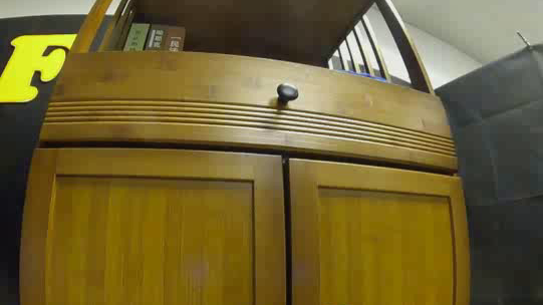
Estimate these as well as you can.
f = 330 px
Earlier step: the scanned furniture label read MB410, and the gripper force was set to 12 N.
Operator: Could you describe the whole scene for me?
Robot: A brown wooden piece of furniture fills most of the view, with panelled doors below a grooved drawer and an open shelf above. A few books stand on the shelf at the left. Dark surfaces sit on either side, with a pale wall or ceiling behind.
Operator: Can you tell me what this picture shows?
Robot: It shows a wooden cabinet with a drawer and two doors, seen from close up and below.
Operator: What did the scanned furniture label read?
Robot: MB410
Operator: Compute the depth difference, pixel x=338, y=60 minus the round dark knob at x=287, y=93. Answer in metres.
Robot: About 0.639 m.
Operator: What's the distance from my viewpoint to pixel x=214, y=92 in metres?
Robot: About 0.380 m.
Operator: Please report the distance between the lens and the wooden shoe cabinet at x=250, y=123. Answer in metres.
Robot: About 0.372 m.
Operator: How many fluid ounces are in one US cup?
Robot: There are 8 US fluid ounces in one US cup.
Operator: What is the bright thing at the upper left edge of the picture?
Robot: It is a yellow letter F on a dark surface.
